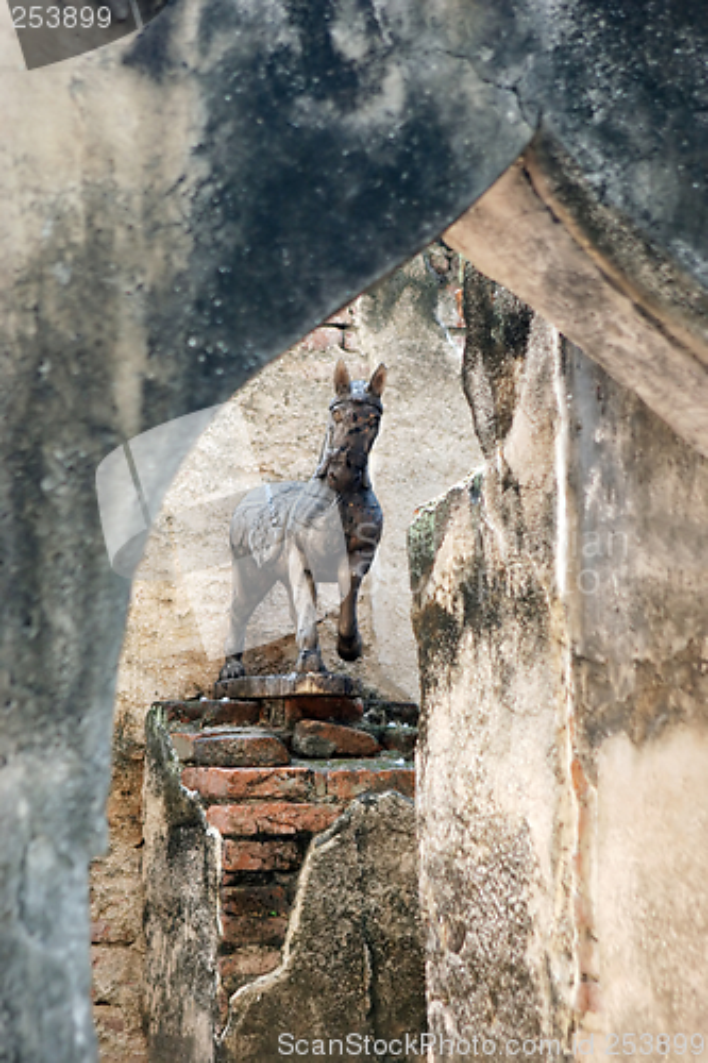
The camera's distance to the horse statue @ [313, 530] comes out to 8.7 feet.
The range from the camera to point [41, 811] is 4.0 feet.
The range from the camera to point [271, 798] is 7.7 feet.
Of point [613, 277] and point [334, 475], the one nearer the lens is point [613, 277].
